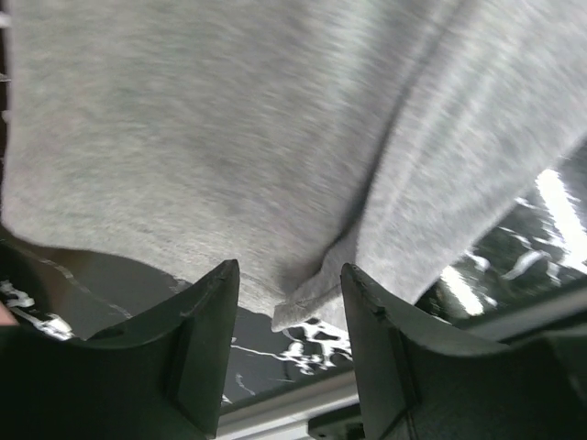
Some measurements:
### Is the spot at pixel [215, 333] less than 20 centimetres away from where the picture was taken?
Yes

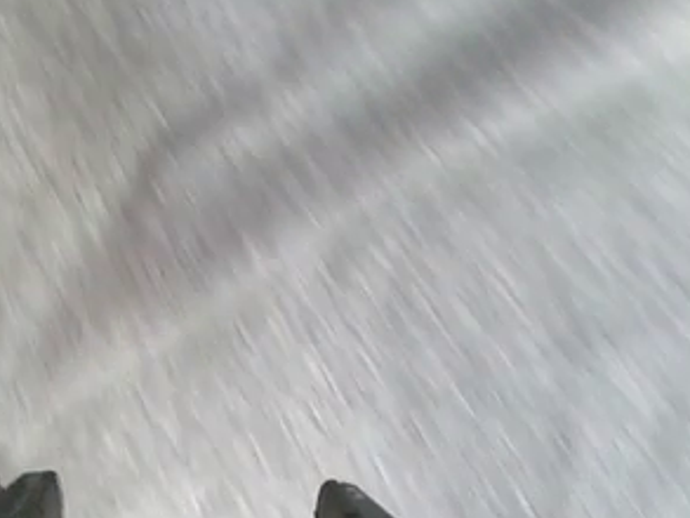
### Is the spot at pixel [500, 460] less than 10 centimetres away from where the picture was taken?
No

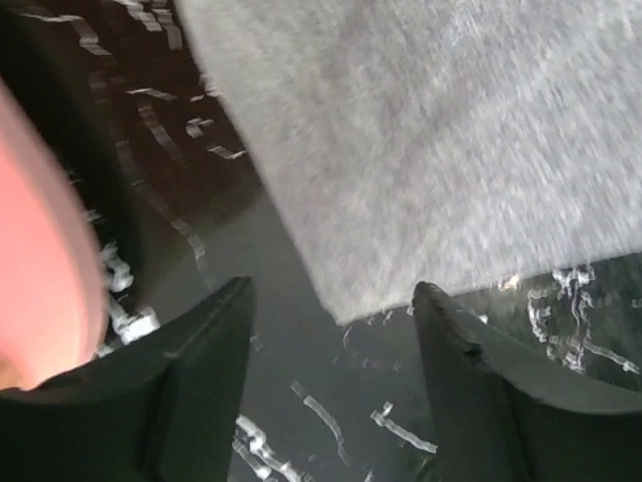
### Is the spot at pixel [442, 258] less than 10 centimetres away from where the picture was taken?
No

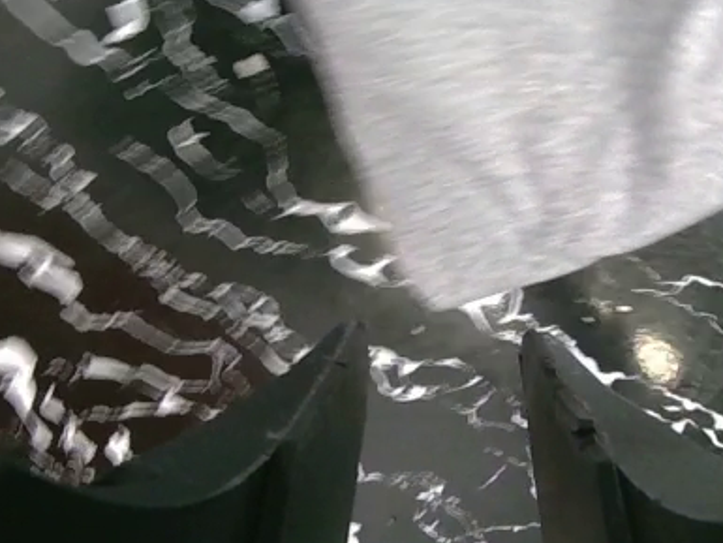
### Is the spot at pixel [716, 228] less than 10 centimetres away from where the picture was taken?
No

